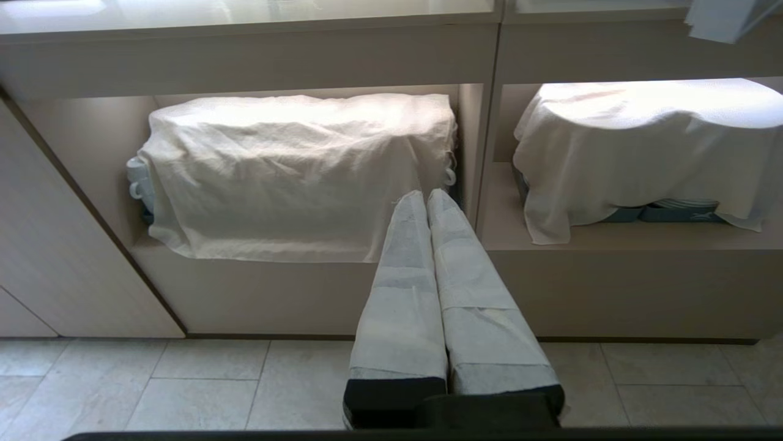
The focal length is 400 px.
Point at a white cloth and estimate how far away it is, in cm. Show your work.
Location: (284, 172)
Opposite edges: (153, 182), (445, 176)
Span in pixels = sqrt((445 - 153)**2 + (182 - 176)**2) = 292 px
Real span ~ 67.5 cm
Distance from the camera = focal length * real span / span in pixels = 400 * 67.5 / 292 = 92.5 cm
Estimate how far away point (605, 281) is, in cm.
96.2
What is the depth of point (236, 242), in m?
0.945
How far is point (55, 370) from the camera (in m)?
1.180
